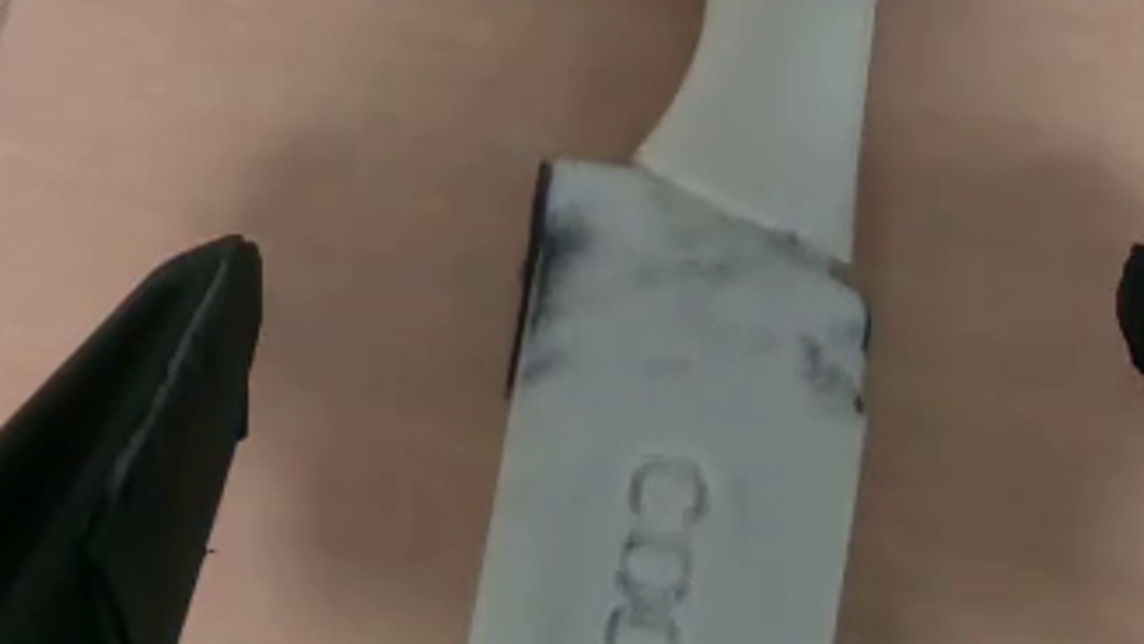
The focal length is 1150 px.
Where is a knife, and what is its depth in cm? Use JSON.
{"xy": [676, 484], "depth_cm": 13.8}
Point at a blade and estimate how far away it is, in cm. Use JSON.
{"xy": [662, 579], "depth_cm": 13.6}
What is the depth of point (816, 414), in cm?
14.0
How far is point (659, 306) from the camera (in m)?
0.142
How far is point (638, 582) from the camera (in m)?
0.136
